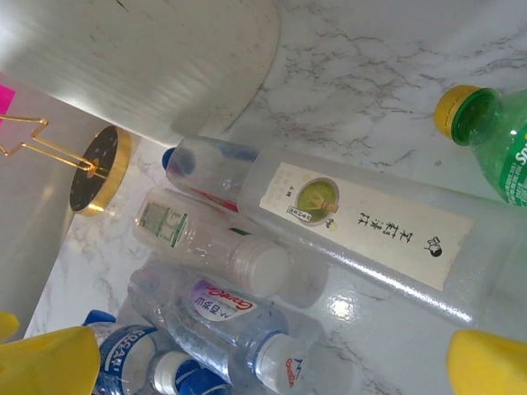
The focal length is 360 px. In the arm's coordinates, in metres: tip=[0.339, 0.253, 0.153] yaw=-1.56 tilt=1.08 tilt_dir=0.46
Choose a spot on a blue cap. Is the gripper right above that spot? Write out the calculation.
Blue cap: at (203, 391)
Spot straight below the gripper: (438, 372)
Offset right in the image ~ -0.142 m
Offset up in the image ~ -0.009 m
Image right, in the arm's axes = (cos(yaw), sin(yaw)) = (cos(-1.56), sin(-1.56)) = (0.011, -1.000)
Image up, in the arm's axes = (-sin(yaw), cos(yaw)) = (1.000, 0.011)
Move = offset right * image right + offset up * image up = -0.142 * (0.011, -1.000) + (-0.009) * (1.000, 0.011) = (-0.011, 0.142) m
New position = tip + move = (0.339, 0.253) + (-0.011, 0.142) = (0.328, 0.395) m
Distance to move = sqrt((-0.011)**2 + 0.142**2) = 0.142 m
Lined up (within 0.02 m)? 0.142 >= 0.02, so no
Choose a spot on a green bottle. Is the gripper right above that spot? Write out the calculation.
Green bottle: at (510, 131)
Spot straight below the gripper: (438, 372)
Offset right in the image ~ 0.066 m
Offset up in the image ~ 0.090 m
Image right, in the arm's axes = (cos(yaw), sin(yaw)) = (cos(-1.56), sin(-1.56)) = (0.011, -1.000)
Image up, in the arm's axes = (-sin(yaw), cos(yaw)) = (1.000, 0.011)
Move = offset right * image right + offset up * image up = 0.066 * (0.011, -1.000) + 0.090 * (1.000, 0.011) = (0.091, -0.065) m
New position = tip + move = (0.339, 0.253) + (0.091, -0.065) = (0.430, 0.188) m
Distance to move = sqrt(0.091**2 + (-0.065)**2) = 0.112 m
Lined up (within 0.02 m)? 0.112 >= 0.02, so no
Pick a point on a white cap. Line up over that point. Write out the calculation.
White cap: at (280, 365)
Spot straight below the gripper: (438, 372)
Offset right in the image ~ -0.075 m
Offset up in the image ~ 0.004 m
Image right, in the arm's axes = (cos(yaw), sin(yaw)) = (cos(-1.56), sin(-1.56)) = (0.011, -1.000)
Image up, in the arm's axes = (-sin(yaw), cos(yaw)) = (1.000, 0.011)
Move = offset right * image right + offset up * image up = -0.075 * (0.011, -1.000) + 0.004 * (1.000, 0.011) = (0.003, 0.075) m
New position = tip + move = (0.339, 0.253) + (0.003, 0.075) = (0.342, 0.328) m
Distance to move = sqrt(0.003**2 + 0.075**2) = 0.075 m
Lined up already (within 0.02 m)? 0.075 >= 0.02, so no
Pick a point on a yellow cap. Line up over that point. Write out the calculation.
Yellow cap: at (449, 103)
Spot straight below the gripper: (438, 372)
Offset right in the image ~ 0.045 m
Offset up in the image ~ 0.133 m
Image right, in the arm's axes = (cos(yaw), sin(yaw)) = (cos(-1.56), sin(-1.56)) = (0.011, -1.000)
Image up, in the arm's axes = (-sin(yaw), cos(yaw)) = (1.000, 0.011)
Move = offset right * image right + offset up * image up = 0.045 * (0.011, -1.000) + 0.133 * (1.000, 0.011) = (0.133, -0.044) m
New position = tip + move = (0.339, 0.253) + (0.133, -0.044) = (0.472, 0.209) m
Distance to move = sqrt(0.133**2 + (-0.044)**2) = 0.140 m
Lined up already (within 0.02 m)? 0.140 >= 0.02, so no
